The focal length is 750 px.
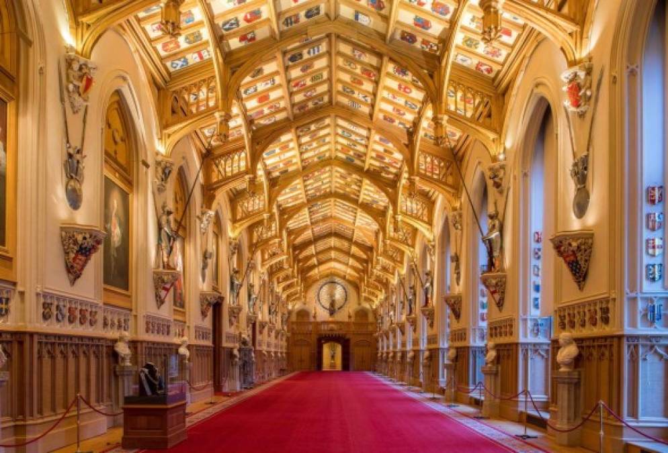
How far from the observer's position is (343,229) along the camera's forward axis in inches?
1970

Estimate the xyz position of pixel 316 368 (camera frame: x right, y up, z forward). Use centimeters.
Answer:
(-158, -1261, 6625)

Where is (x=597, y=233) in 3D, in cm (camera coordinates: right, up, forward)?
(446, -11, 1270)

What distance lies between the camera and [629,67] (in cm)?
1190

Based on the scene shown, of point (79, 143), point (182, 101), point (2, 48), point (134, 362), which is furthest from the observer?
point (182, 101)

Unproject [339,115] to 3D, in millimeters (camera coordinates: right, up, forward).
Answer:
(207, 4039, 27109)

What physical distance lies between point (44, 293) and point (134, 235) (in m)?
5.77

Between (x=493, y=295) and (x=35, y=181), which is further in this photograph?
(x=493, y=295)

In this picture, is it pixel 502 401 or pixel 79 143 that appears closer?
pixel 79 143

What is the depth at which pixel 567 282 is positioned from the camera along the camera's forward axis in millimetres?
14062

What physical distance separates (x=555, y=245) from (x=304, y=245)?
131ft

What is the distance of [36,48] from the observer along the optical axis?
1192 cm

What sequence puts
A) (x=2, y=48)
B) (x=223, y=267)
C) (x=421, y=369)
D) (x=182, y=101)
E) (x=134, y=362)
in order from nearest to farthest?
1. (x=2, y=48)
2. (x=134, y=362)
3. (x=182, y=101)
4. (x=223, y=267)
5. (x=421, y=369)

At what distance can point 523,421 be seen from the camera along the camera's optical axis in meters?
17.3

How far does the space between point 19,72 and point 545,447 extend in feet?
34.6

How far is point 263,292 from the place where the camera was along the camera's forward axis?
4491cm

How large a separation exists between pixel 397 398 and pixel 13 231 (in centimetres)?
1775

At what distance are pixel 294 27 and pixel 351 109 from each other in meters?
7.06

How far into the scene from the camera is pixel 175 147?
69.8 ft

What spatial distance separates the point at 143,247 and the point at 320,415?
19.9 ft

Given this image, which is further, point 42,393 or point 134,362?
point 134,362

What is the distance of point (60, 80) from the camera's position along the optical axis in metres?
12.8

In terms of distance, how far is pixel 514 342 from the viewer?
58.9ft
